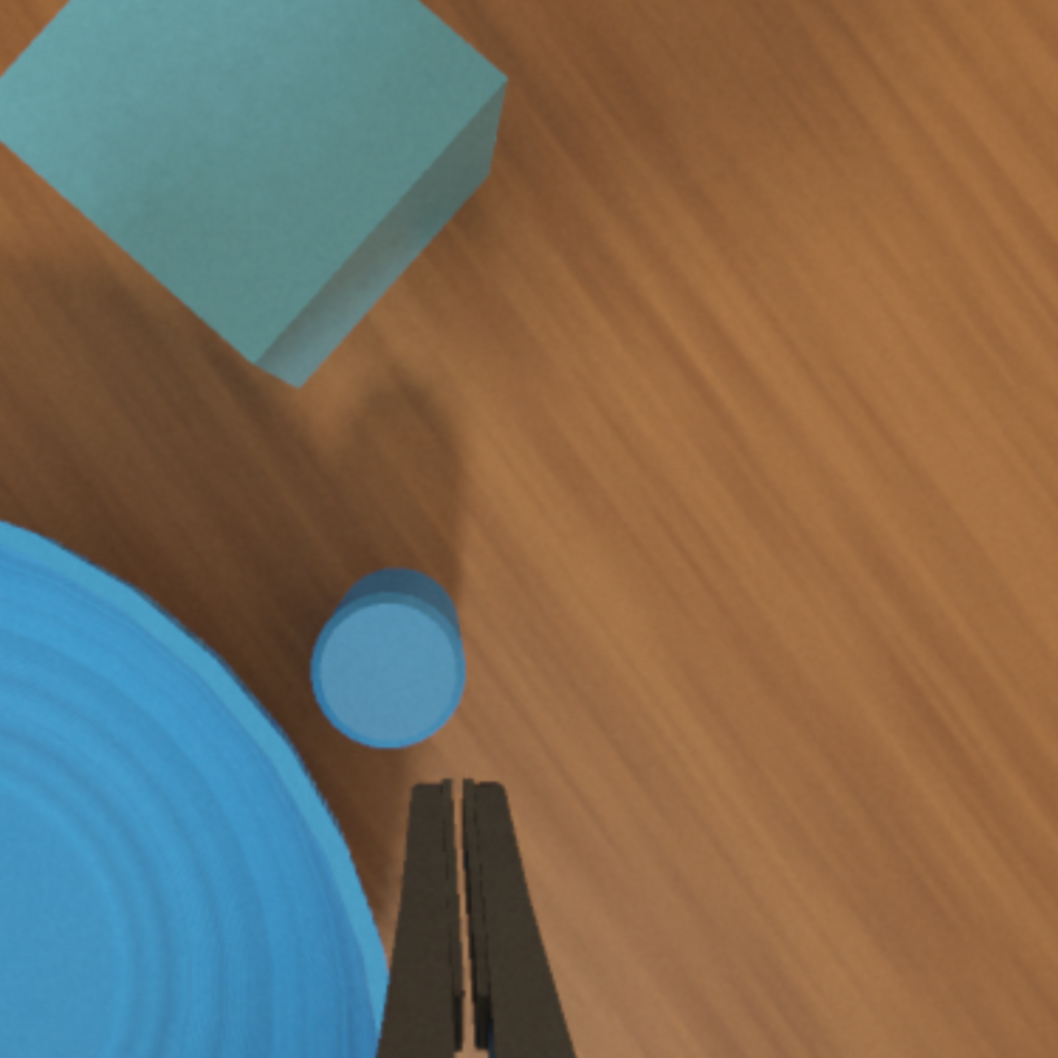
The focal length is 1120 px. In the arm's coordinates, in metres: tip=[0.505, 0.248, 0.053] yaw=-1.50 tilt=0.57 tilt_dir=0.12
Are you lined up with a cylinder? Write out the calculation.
Cylinder: at (390, 658)
Going straight down, the gripper lands at: (449, 708)
Error right in the picture ≈ -0.008 m
Error up in the picture ≈ 0.008 m
Picture right, in the arm's axes = (cos(yaw), sin(yaw)) = (cos(-1.50), sin(-1.50)) = (0.071, -0.997)
Picture up, in the arm's axes = (-sin(yaw), cos(yaw)) = (0.997, 0.071)
Move = error right · picture right + error up · picture up = -0.008 · (0.071, -0.997) + 0.008 · (0.997, 0.071) = (0.007, 0.009) m
New position = tip + move = (0.505, 0.248) + (0.007, 0.009) = (0.512, 0.257) m
Length of the move = √(0.007² + 0.009²) = 0.011 m
Lined up (within 0.02 m)? 0.011 < 0.02, so yes
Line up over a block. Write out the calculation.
Block: at (255, 111)
Going straight down, the gripper lands at: (449, 708)
Error right in the picture ≈ -0.026 m
Error up in the picture ≈ 0.086 m
Picture right, in the arm's axes = (cos(yaw), sin(yaw)) = (cos(-1.50), sin(-1.50)) = (0.071, -0.997)
Picture up, in the arm's axes = (-sin(yaw), cos(yaw)) = (0.997, 0.071)
Move = error right · picture right + error up · picture up = -0.026 · (0.071, -0.997) + 0.086 · (0.997, 0.071) = (0.084, 0.032) m
New position = tip + move = (0.505, 0.248) + (0.084, 0.032) = (0.589, 0.280) m
Length of the move = √(0.084² + 0.032²) = 0.090 m
Lined up to begin with (within 0.02 m)? 0.090 ≥ 0.02, so no
